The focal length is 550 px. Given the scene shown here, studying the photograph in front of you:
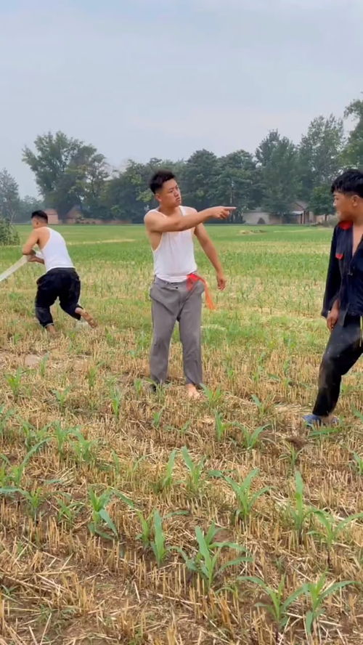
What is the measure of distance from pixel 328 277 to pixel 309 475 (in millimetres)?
1325

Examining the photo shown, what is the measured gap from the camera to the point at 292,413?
12.6 feet

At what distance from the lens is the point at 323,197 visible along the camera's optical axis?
6575 centimetres

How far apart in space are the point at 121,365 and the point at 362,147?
2597 inches

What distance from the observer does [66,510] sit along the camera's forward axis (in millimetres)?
2469

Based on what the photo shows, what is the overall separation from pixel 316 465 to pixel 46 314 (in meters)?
4.22

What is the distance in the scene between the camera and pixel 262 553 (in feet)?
7.23

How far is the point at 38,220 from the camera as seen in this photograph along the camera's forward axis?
644 cm

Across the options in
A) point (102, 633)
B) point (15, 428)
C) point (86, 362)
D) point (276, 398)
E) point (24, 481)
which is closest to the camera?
point (102, 633)

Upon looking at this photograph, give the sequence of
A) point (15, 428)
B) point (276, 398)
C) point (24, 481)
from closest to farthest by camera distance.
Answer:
point (24, 481) < point (15, 428) < point (276, 398)

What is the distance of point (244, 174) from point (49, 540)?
7221cm

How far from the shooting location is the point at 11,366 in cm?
511

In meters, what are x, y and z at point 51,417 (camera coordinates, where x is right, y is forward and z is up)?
(-0.90, 3.77, -0.65)

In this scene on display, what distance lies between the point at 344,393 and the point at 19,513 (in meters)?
2.63

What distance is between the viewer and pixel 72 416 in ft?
12.4

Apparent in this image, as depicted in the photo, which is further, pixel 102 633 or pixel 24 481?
pixel 24 481

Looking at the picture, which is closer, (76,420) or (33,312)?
(76,420)

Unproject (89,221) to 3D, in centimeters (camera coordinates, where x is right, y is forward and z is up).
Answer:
(-1312, 7806, 1437)

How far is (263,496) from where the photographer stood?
2.67 meters

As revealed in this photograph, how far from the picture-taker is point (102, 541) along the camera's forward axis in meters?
2.36

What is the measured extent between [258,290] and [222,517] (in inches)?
307

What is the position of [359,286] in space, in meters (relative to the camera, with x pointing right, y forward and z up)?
(1.07, 3.30, 0.22)

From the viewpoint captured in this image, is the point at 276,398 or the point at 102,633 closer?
the point at 102,633
